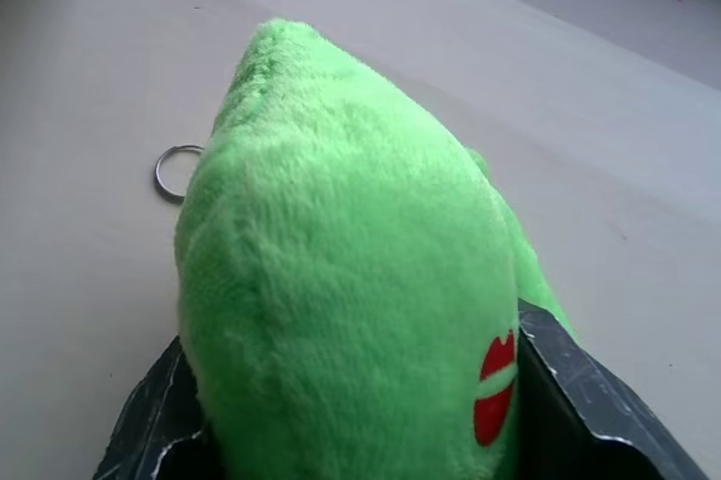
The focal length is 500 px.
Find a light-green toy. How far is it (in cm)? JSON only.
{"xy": [357, 266], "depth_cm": 5.6}
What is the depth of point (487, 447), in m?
0.065
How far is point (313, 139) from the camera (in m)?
0.064
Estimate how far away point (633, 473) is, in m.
0.058
